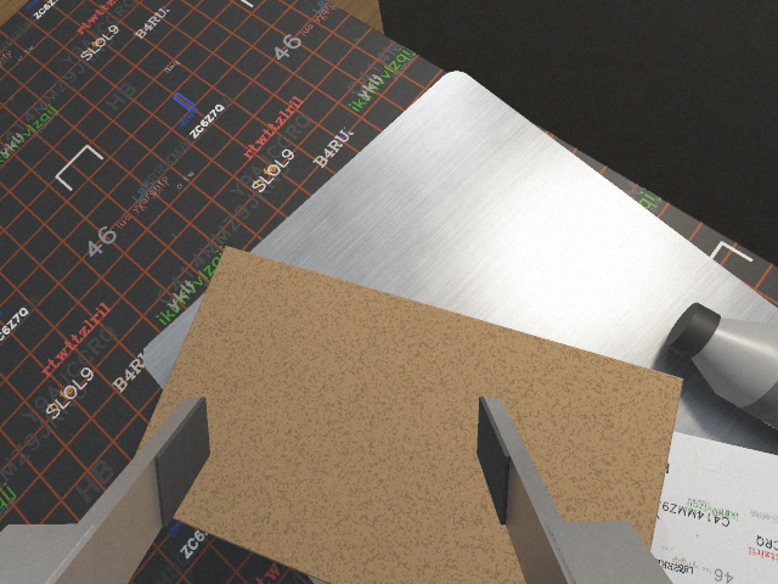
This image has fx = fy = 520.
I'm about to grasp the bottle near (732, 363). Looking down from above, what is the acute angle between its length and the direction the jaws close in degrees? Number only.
35
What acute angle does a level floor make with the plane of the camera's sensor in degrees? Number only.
18
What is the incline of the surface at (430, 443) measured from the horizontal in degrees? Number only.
0
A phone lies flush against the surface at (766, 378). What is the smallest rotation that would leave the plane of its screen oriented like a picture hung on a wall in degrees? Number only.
60
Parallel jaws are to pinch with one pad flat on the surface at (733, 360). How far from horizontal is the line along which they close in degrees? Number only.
50
